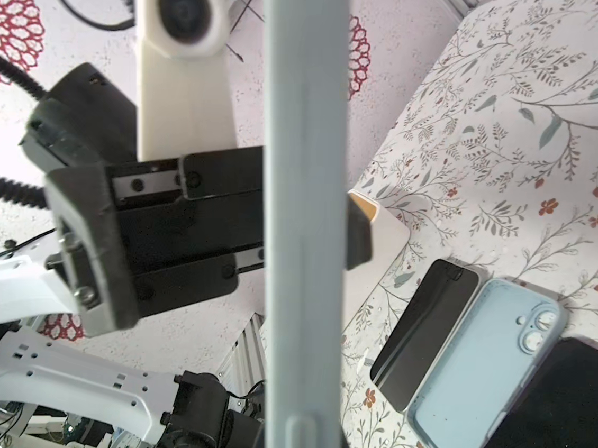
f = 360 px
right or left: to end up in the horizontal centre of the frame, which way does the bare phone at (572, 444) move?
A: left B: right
A
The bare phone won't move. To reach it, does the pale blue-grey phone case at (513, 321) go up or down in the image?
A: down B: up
A
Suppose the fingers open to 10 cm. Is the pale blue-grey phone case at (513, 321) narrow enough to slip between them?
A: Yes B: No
A
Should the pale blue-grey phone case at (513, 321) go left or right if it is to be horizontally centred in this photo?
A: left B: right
A
